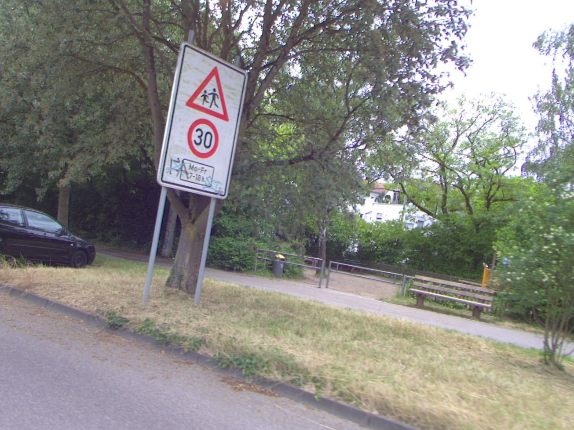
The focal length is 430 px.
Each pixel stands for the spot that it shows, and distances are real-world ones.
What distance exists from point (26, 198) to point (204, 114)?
22787mm

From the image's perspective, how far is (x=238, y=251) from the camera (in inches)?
637

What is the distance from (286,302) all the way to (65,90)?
5737 mm

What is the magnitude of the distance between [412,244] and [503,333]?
2325cm

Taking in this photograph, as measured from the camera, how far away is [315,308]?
353 inches

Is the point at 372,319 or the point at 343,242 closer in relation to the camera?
the point at 372,319

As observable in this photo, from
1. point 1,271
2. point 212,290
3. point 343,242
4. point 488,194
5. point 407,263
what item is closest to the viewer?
point 1,271

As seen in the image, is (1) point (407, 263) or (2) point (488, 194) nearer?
(2) point (488, 194)

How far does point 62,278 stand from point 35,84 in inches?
129

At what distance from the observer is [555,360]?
6.60 meters

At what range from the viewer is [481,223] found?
1095 inches

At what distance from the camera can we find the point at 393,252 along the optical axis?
35433 mm

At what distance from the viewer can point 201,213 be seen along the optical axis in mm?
7738

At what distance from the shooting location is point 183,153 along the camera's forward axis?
6240 millimetres

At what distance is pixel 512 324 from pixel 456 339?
4.92 metres

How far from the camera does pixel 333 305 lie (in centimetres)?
1128

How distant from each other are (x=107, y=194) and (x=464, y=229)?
2254 centimetres

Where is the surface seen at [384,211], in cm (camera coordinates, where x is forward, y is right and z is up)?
(5503, 1207, 34)

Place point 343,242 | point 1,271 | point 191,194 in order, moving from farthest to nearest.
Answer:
point 343,242 → point 1,271 → point 191,194

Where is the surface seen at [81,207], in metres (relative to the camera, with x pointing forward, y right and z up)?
(21.27, -10.36, 0.36)

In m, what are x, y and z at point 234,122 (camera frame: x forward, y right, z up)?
(6.86, -0.84, 1.41)

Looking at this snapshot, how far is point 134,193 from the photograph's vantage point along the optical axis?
22153 mm

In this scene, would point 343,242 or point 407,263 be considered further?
point 343,242
